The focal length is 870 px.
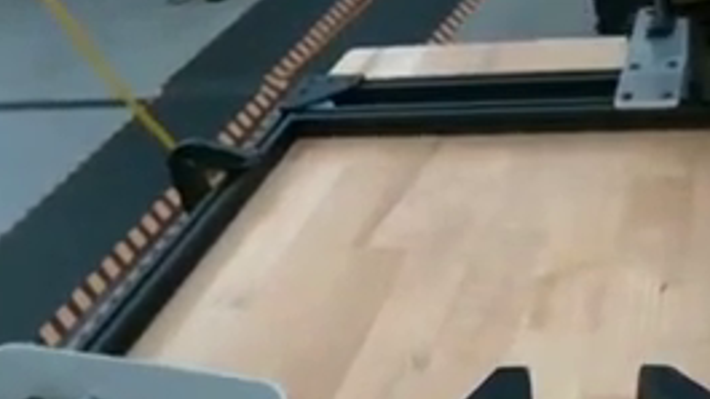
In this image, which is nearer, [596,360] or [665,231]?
[596,360]

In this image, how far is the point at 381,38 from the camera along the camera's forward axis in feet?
10.36

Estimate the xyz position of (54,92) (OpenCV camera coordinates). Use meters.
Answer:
(-1.078, -0.385, 3.456)

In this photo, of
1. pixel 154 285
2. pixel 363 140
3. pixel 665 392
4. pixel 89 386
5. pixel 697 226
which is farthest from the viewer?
pixel 363 140

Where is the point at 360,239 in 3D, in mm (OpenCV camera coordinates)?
(6, 30, 636)

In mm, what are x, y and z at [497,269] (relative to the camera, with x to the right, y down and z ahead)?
(95, 46, 567)

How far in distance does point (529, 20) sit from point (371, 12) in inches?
26.03

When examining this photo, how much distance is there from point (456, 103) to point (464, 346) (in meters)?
0.29

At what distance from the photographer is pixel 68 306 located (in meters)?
2.22

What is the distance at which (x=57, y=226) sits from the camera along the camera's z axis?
2592mm

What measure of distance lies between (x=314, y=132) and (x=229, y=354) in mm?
277

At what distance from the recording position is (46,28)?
413.7 cm

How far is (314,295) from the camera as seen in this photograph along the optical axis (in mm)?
592

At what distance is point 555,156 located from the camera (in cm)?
66.8

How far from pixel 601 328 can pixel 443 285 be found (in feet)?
0.38

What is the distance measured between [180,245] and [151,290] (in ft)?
0.17

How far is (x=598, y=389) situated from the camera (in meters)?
0.45

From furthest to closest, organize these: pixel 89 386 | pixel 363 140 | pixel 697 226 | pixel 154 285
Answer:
pixel 363 140
pixel 154 285
pixel 697 226
pixel 89 386

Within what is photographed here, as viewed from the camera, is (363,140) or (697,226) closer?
(697,226)

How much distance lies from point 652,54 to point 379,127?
0.794ft

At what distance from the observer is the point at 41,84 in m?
3.57

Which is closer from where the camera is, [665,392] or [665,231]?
[665,392]

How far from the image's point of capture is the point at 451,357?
1.665 ft
